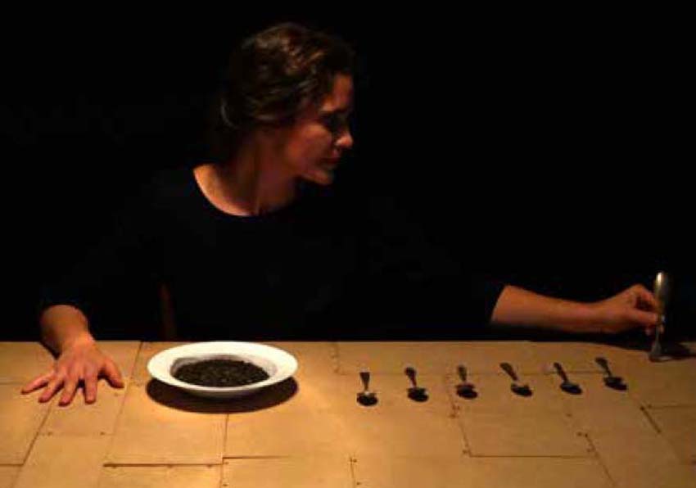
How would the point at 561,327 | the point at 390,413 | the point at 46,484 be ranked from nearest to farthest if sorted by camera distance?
the point at 46,484
the point at 390,413
the point at 561,327

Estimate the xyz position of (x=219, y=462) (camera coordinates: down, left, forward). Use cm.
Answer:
(32, 19, 135)

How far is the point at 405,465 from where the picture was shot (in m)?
1.36

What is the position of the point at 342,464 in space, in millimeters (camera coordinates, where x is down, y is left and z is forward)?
(328, 8, 1353)

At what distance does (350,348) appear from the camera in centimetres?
182

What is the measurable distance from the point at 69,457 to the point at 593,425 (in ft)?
2.76

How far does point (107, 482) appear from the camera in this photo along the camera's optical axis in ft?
4.24

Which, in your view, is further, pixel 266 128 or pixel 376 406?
pixel 266 128

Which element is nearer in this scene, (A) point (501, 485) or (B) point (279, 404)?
(A) point (501, 485)

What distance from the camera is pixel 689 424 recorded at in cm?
155

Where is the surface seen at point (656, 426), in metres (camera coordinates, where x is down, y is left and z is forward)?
(0.31, -0.52, 1.53)

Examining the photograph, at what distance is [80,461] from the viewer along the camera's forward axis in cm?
134

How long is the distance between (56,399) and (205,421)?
28 centimetres

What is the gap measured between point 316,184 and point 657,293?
0.83 m

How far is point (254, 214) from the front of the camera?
214 centimetres

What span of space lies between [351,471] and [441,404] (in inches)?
11.4

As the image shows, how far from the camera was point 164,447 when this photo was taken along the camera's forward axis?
139 centimetres

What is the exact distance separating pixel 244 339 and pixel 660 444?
100cm

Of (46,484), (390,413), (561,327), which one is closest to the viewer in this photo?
(46,484)

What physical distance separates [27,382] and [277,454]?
53 cm

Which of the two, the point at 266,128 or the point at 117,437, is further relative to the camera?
the point at 266,128

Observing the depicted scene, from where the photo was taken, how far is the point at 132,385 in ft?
5.30

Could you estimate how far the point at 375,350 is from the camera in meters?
1.81
